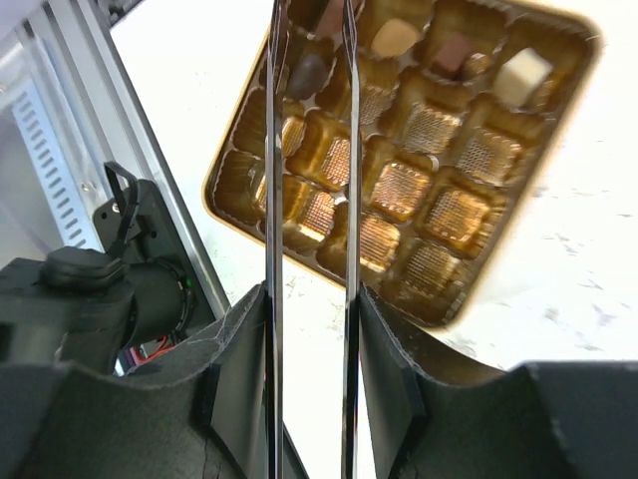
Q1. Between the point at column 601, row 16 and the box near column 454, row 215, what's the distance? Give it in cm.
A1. Approx. 14.8 cm.

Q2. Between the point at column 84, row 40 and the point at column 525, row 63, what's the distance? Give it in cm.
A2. Approx. 37.9 cm.

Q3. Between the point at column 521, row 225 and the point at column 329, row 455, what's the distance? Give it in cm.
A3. Approx. 21.5 cm.

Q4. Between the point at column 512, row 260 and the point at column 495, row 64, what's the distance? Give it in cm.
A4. Approx. 12.0 cm.

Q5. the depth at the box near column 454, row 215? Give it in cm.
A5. Approx. 25.8 cm.

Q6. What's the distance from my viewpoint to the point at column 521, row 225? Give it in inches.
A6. Approx. 9.9 in.

